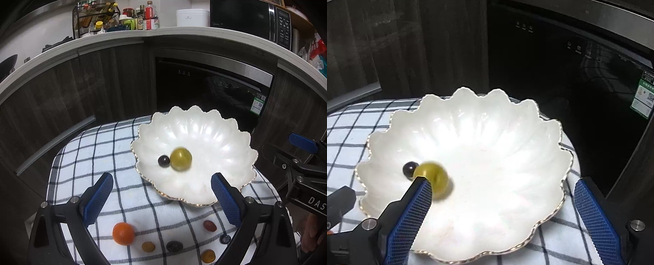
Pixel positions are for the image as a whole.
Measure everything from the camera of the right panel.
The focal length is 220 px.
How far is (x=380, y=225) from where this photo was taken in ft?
0.248

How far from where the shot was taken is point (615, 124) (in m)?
0.418

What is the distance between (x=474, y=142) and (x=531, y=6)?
0.379 meters

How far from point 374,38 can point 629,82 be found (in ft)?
2.250

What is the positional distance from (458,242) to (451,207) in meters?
0.057

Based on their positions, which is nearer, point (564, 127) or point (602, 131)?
point (602, 131)

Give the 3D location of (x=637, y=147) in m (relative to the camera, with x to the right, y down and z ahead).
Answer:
(0.298, 0.035, 0.381)

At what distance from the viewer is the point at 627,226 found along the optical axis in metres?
0.071

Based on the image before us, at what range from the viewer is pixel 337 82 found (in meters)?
0.577

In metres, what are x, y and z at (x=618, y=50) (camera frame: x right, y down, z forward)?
(0.236, -0.150, 0.339)

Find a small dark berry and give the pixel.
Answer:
(409, 168)

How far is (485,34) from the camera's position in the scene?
743 millimetres

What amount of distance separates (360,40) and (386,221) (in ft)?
2.177

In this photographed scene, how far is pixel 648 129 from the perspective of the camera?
342 mm

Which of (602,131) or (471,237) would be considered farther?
(602,131)

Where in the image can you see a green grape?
(432,180)

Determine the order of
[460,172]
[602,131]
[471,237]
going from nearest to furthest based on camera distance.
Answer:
[471,237] → [460,172] → [602,131]

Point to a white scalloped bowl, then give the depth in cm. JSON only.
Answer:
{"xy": [500, 122], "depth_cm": 37.0}

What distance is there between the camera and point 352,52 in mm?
552

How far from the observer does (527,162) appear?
32.5 cm
